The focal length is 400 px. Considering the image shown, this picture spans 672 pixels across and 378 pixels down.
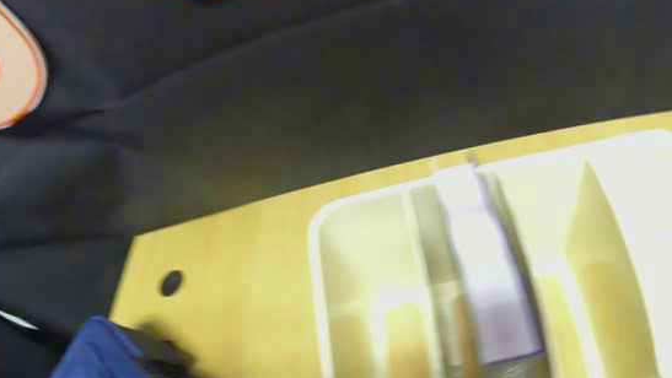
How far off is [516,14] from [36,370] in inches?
40.20

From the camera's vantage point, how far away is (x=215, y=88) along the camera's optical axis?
0.385 m

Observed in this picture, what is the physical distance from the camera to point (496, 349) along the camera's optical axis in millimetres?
169

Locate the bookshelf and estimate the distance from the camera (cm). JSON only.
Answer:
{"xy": [639, 282], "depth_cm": 22.5}

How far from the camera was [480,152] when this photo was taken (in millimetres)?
539

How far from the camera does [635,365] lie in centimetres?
22.7

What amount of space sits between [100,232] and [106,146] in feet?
0.941

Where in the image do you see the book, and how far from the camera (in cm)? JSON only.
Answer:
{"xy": [490, 291], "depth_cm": 19.0}

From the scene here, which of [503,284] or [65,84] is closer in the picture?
[503,284]

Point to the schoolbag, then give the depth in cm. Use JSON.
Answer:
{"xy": [87, 368], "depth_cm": 37.4}

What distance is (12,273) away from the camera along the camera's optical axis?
0.583 meters

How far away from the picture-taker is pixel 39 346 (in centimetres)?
53.6

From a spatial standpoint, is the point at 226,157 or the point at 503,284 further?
the point at 226,157

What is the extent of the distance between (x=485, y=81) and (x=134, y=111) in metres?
0.386

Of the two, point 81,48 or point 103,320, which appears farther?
point 103,320

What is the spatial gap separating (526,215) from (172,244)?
0.574 m

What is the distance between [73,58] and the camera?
30.7 centimetres

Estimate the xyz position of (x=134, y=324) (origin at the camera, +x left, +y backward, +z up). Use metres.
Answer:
(0.338, -0.560, -0.247)

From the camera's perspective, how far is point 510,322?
0.574 feet

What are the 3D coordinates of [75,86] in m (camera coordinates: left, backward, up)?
(0.273, -0.342, 0.136)
